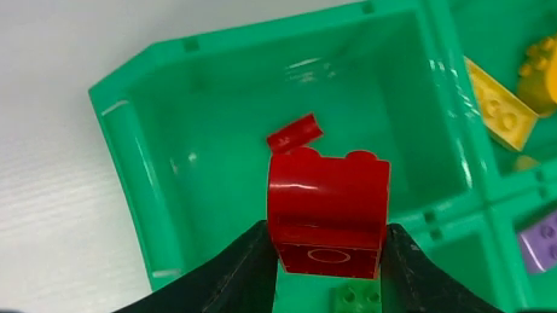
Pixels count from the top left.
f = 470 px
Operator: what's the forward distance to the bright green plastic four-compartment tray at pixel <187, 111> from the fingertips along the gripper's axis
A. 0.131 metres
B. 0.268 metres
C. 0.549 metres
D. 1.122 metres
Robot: A.
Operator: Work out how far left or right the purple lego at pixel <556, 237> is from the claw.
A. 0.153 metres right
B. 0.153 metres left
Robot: A.
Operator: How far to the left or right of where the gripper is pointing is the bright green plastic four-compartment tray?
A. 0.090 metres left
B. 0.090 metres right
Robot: A.
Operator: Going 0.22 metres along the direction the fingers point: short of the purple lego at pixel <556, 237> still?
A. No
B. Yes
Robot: A.
